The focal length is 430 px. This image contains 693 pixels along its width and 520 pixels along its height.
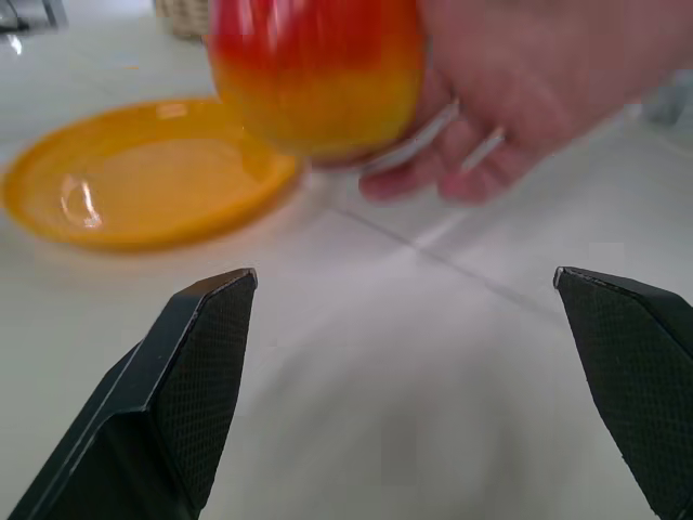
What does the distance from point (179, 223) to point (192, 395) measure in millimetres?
193

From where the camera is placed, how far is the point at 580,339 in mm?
94

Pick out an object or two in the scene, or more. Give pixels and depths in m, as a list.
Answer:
- fruit (316, 72): 0.118 m

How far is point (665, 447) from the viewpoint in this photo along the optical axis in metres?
0.07

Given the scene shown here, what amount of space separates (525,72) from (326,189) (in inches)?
6.92

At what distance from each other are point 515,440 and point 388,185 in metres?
0.11

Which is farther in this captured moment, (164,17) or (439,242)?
(164,17)

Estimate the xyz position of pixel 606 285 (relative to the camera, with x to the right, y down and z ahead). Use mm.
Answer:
(53, 5, 84)

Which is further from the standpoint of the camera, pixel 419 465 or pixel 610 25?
pixel 419 465

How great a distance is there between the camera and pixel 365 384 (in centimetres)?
17.9

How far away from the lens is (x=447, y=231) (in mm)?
265

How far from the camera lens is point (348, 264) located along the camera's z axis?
0.24 meters

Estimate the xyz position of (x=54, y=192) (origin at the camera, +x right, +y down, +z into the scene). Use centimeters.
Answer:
(-19.7, -4.6, 29.1)

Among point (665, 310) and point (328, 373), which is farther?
point (328, 373)

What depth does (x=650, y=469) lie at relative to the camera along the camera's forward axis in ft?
0.23

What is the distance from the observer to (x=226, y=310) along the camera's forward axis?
0.274 ft

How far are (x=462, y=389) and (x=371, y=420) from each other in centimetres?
4.0

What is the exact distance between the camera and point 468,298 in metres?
0.22
